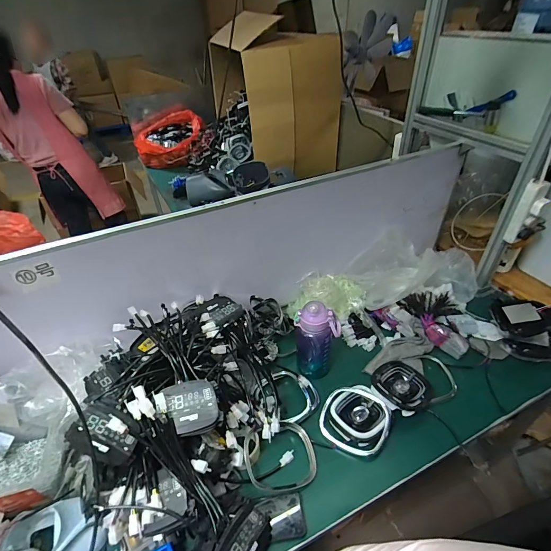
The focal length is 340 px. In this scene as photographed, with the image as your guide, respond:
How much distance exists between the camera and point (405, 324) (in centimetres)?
96.1

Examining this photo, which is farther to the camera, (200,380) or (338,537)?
(338,537)

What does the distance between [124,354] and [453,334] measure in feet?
2.730

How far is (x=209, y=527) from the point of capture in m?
0.540

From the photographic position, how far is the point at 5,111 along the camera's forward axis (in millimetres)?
1734

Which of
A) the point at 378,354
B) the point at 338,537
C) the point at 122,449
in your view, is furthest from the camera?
the point at 338,537

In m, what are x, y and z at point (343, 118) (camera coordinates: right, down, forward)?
(0.360, -0.821, 1.901)

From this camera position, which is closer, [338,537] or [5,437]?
[5,437]

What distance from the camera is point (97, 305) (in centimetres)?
81.4

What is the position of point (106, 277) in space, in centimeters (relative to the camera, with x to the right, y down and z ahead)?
(-40.9, 1.1, 81.8)

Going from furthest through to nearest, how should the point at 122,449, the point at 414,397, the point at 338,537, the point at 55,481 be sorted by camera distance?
the point at 338,537 > the point at 414,397 > the point at 55,481 > the point at 122,449

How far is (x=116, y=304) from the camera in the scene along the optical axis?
2.758ft

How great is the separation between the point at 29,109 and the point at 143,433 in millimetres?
1876

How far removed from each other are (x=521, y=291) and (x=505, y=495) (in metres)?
0.813

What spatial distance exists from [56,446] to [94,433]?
0.210 metres

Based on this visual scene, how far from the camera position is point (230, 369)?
2.414ft

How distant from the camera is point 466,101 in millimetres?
1129

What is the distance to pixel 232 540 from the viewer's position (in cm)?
52.4

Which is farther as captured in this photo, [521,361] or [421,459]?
[521,361]

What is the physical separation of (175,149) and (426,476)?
2091mm

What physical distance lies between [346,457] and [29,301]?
30.02 inches

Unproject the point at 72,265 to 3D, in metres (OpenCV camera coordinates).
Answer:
(-0.457, -0.017, 0.767)

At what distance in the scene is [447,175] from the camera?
3.740 ft
